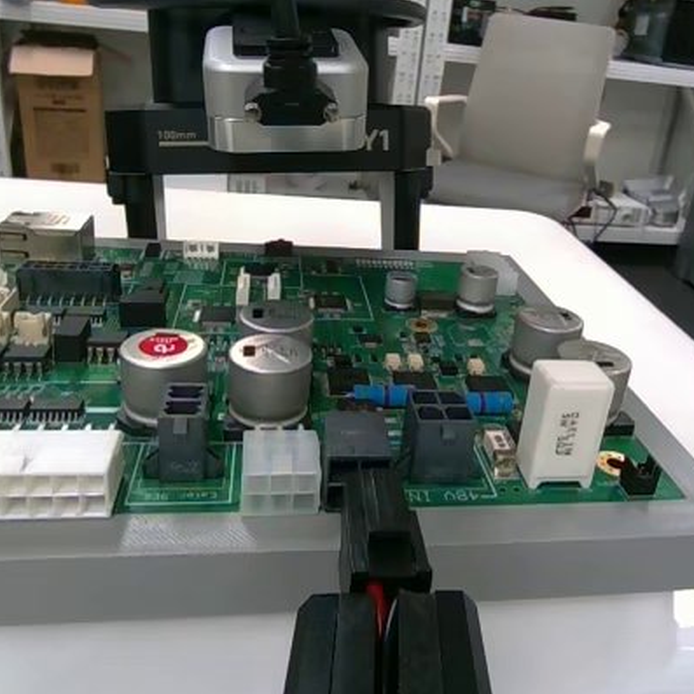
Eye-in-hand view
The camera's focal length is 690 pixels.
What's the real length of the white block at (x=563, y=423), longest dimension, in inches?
0.9 inches
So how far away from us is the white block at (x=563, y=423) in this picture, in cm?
13.0 centimeters
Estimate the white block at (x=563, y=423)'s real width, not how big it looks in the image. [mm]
15 millimeters
